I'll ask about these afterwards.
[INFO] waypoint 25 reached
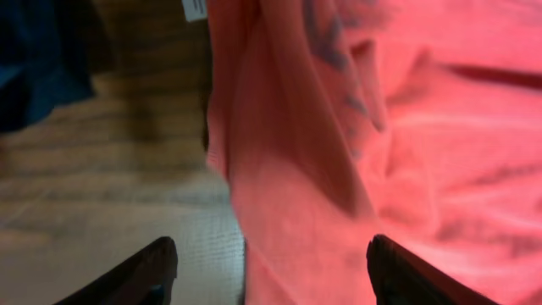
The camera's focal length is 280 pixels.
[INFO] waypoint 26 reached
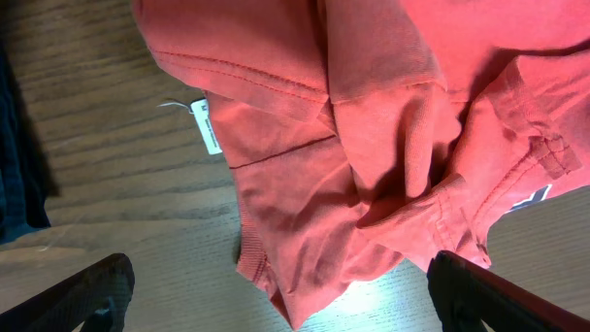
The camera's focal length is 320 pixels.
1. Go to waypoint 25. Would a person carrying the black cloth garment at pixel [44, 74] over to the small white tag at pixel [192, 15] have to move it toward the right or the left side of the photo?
right
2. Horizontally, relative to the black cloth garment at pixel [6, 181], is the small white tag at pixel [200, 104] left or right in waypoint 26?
right
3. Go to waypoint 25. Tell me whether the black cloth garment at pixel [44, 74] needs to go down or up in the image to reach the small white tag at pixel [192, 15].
up
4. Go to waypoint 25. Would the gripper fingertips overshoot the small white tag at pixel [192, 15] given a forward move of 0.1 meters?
yes
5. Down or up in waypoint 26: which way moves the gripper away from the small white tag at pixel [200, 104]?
down
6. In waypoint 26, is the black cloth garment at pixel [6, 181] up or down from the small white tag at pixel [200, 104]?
down
